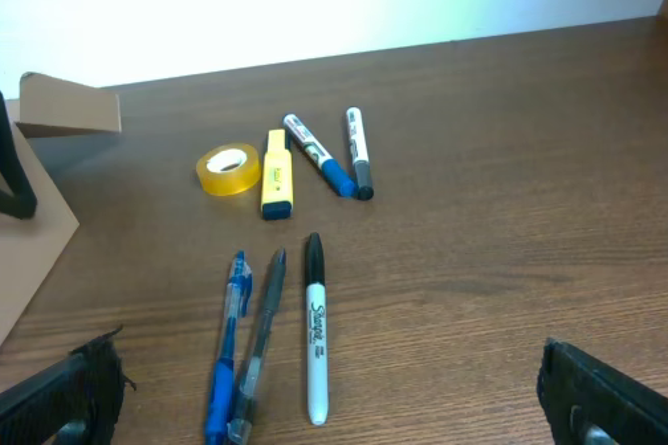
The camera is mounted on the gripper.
For this frame, decide whether the end effector is aligned with the blue-capped marker @ (335, 175) to within 4.2 centimeters.
no

If we only count the gripper's forward direction, how far is the blue-capped marker @ (335, 175) from the fingertips?
27.4 centimeters

